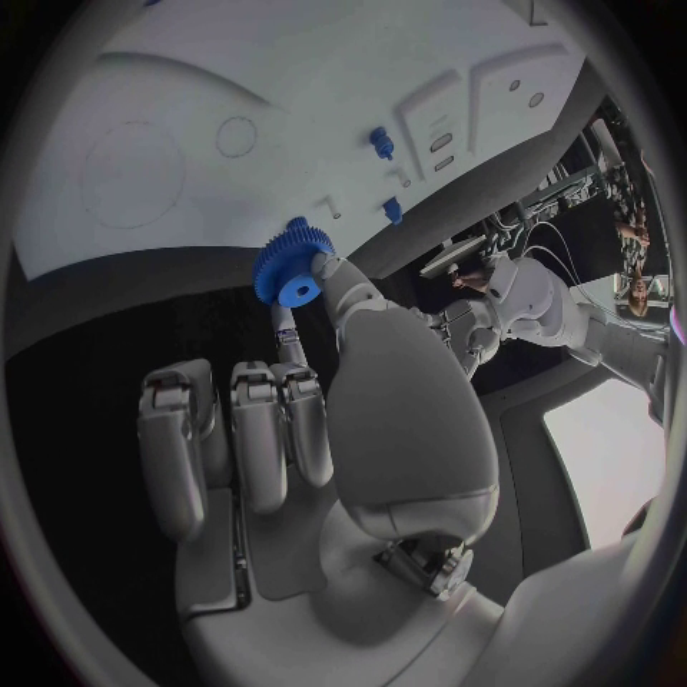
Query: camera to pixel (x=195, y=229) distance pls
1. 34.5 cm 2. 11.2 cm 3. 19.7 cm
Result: 2.
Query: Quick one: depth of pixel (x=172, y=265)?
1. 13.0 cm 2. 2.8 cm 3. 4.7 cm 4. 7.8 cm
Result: 1.
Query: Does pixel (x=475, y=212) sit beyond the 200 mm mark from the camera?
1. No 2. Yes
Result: 2.
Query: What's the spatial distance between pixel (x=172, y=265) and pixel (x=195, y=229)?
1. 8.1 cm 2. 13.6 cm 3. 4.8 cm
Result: 3.
